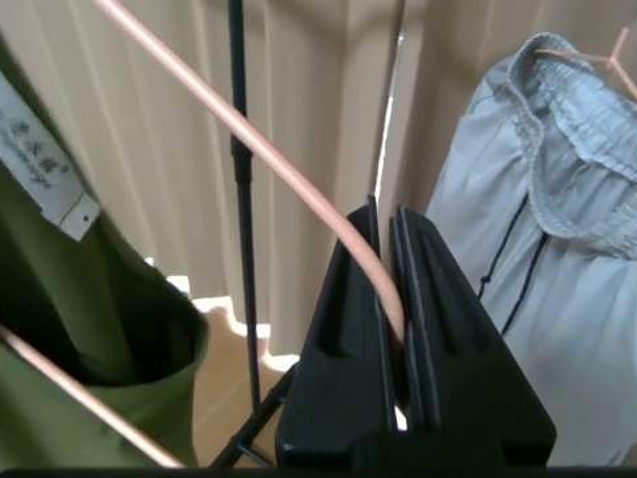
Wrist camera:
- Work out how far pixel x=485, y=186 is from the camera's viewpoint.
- 0.512 m, roughly.
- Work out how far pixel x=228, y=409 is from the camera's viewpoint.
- 1.211 m, roughly.
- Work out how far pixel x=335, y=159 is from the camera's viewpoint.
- 0.881 m, roughly.
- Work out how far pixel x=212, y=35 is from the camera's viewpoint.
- 0.808 m, roughly.
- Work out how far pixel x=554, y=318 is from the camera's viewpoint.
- 0.377 m, roughly.
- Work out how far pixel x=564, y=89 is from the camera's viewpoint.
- 0.406 m, roughly.
